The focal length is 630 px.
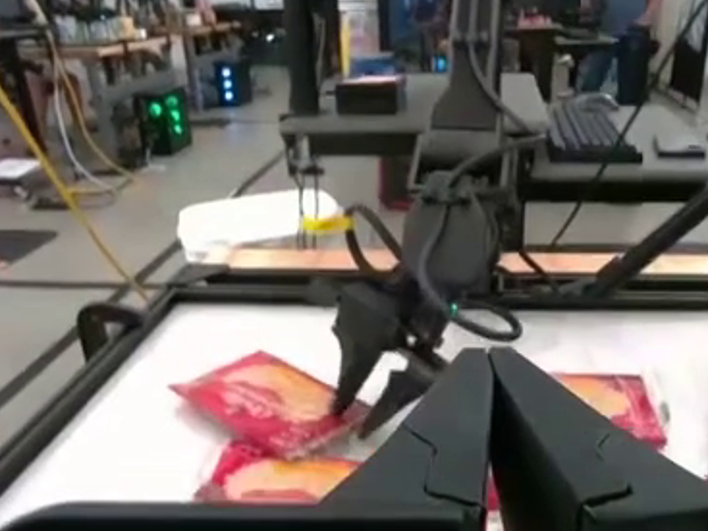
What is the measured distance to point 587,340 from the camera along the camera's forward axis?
638 millimetres

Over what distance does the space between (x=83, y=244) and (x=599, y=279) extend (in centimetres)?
324.2

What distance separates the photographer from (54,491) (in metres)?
0.504

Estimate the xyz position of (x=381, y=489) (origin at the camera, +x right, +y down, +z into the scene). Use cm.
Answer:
(0.3, 2.2, 6.1)

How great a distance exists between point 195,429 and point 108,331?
9.13 inches

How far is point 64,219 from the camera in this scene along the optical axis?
3.860 metres

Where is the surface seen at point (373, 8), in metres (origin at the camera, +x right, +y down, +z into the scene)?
(0.041, -0.496, 1.218)

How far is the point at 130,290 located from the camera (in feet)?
9.642

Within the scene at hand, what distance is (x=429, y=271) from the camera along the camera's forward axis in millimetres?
434

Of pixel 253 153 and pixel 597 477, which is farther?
pixel 253 153

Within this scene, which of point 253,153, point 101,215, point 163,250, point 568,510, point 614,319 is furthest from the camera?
point 253,153

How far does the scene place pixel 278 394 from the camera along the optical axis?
22.22 inches

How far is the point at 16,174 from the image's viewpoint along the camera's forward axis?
435.6 cm

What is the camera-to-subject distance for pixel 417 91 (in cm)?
119.4

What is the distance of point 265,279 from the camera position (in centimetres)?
81.3

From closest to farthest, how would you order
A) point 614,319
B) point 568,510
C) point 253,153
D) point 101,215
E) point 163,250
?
point 568,510
point 614,319
point 163,250
point 101,215
point 253,153

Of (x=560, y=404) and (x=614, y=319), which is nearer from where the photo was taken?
(x=560, y=404)

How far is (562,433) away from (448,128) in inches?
17.99

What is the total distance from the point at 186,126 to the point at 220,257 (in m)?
4.654

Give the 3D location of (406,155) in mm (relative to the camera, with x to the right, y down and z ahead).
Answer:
(91, -185, 1053)

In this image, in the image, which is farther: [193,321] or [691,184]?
[691,184]

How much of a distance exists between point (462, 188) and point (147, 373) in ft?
1.240

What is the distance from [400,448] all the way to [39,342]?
2.760 metres
